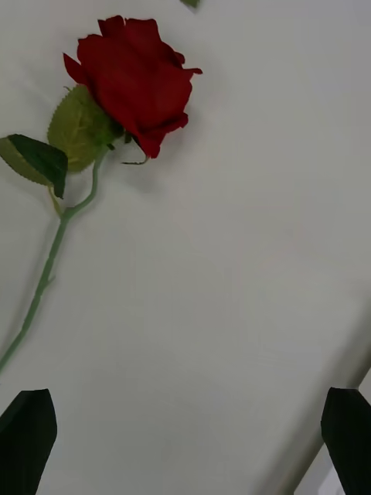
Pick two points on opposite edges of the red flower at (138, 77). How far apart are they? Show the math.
Real span ≈ 5.7 cm
Edge pixels: (105, 110), (170, 47)
Span in the image = √((170 − 105)² + (110 − 47)²) = 91 px
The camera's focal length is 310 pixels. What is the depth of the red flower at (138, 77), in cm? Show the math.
Depth = focal length × real span ÷ span in the image = 310 × 5.7 ÷ 91 = 19.4 cm
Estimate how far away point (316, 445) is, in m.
0.347
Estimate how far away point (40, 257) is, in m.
0.253
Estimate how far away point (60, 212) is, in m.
0.250
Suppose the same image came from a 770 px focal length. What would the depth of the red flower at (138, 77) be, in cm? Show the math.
Depth = focal length × real span ÷ span in the image = 770 × 5.7 ÷ 91 = 48.2 cm
